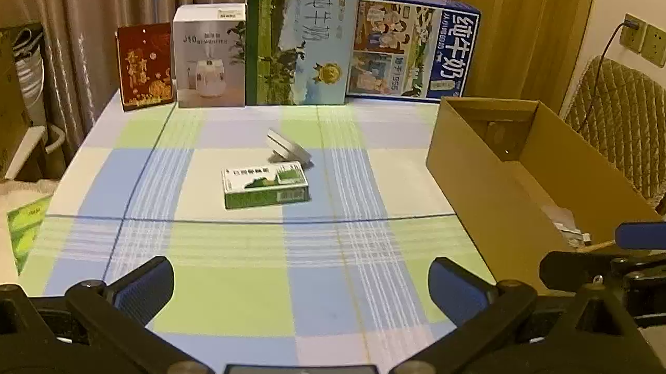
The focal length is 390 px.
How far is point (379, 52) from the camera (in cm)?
76.3
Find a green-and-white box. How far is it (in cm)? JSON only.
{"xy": [264, 184], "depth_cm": 51.8}
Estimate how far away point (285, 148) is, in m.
0.56
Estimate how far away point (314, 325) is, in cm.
37.9
